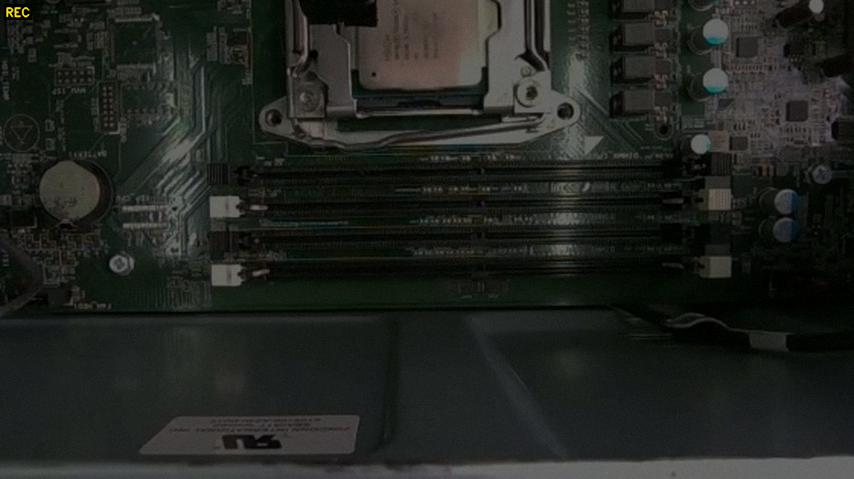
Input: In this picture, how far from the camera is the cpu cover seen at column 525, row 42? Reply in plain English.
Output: I'd estimate 18.8 centimeters.
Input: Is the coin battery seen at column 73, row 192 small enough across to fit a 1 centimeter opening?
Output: No.
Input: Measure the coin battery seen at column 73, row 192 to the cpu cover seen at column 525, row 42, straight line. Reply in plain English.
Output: It's about 15.2 centimeters.
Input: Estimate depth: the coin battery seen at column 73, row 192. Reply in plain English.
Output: The coin battery seen at column 73, row 192 sits about 19.3 centimeters away.
